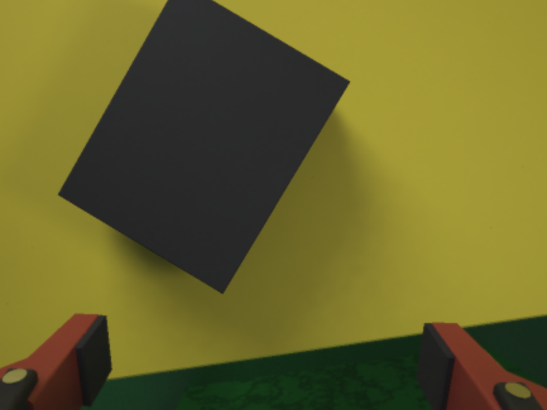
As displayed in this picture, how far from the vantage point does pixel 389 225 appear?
11.36 inches

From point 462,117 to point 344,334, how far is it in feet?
0.571

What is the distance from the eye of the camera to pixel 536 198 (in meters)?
0.289

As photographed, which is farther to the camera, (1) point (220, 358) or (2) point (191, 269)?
(1) point (220, 358)

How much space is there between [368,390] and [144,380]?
0.592 metres

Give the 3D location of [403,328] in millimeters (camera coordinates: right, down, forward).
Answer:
(93, 89, 290)

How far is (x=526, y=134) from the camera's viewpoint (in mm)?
288

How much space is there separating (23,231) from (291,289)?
0.200 m

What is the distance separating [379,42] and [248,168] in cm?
14.0

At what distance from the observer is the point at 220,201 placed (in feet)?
0.751

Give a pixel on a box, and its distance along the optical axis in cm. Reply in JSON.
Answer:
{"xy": [202, 136], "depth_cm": 22.8}

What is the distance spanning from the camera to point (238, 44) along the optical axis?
0.747 ft

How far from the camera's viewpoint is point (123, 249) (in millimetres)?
288

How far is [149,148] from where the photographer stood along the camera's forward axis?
0.228m

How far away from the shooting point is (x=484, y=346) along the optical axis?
3.499ft

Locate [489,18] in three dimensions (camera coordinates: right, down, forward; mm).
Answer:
(148, -128, 287)
